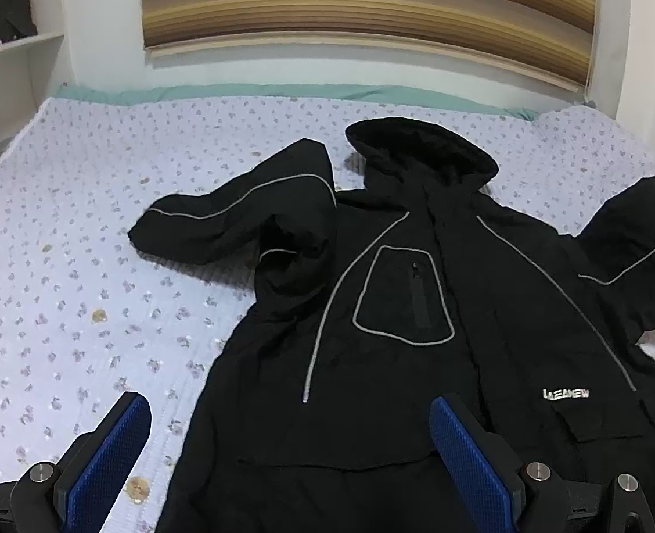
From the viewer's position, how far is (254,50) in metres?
0.925

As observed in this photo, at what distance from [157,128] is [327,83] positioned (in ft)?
1.666

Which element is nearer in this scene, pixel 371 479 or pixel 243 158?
pixel 371 479

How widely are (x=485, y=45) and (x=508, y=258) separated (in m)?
0.792

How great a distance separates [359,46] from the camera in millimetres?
923

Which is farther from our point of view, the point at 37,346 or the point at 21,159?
the point at 21,159

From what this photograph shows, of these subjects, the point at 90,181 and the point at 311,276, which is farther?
the point at 90,181

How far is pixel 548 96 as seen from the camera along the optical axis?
0.956 m

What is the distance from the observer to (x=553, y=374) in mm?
322

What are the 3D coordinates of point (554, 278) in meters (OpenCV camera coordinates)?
(0.330, 0.010, 0.451)

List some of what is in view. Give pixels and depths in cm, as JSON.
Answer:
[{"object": "bed", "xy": [10, 303], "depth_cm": 35.7}, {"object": "large black hooded jacket", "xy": [417, 361], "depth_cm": 32.9}]

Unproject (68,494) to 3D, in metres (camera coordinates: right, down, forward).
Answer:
(-0.056, 0.050, 0.052)

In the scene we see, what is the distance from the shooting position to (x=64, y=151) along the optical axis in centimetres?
74.0

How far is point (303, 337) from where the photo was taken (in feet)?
1.123

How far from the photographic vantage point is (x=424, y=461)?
244mm

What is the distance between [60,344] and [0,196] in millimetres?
525

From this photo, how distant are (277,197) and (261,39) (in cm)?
80.6

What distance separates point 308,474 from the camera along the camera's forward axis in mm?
229
